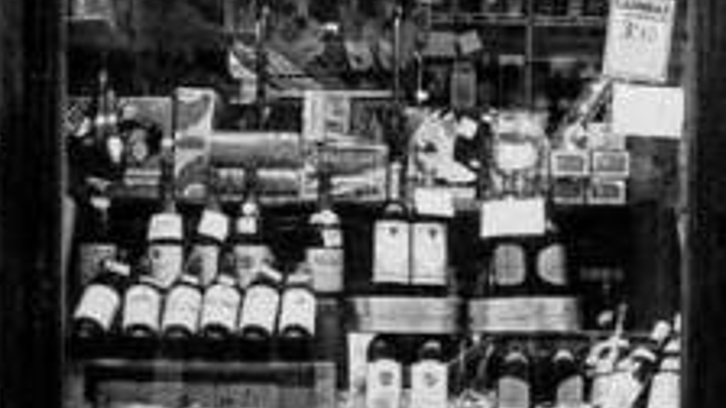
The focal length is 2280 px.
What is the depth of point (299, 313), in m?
7.14
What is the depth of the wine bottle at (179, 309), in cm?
709.2
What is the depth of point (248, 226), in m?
7.16
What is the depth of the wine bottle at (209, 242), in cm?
715.2
